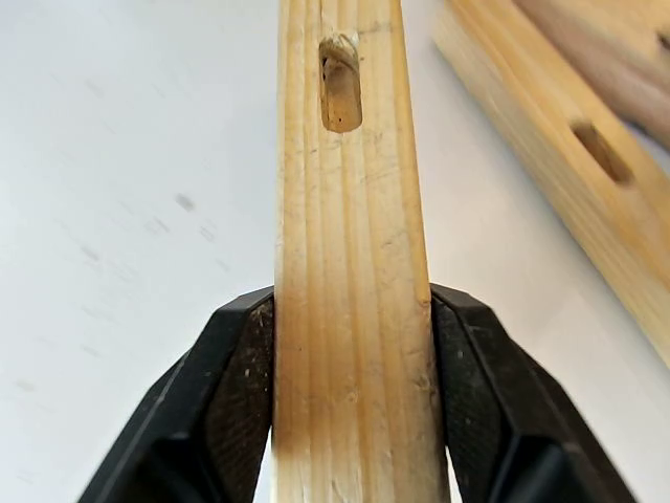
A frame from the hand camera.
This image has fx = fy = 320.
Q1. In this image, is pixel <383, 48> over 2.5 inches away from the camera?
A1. yep

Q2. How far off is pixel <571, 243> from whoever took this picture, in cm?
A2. Pixel <571, 243> is at a depth of 16.0 centimeters.

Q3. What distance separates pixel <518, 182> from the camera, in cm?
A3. The estimated depth of pixel <518, 182> from the camera is 17.5 centimeters.

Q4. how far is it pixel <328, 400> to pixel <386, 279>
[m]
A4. Pixel <328, 400> and pixel <386, 279> are 0.034 meters apart.

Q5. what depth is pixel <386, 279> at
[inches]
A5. The camera sees pixel <386, 279> at a depth of 3.3 inches.

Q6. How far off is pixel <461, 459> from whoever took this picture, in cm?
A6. Pixel <461, 459> has a depth from the camera of 6.7 centimeters.

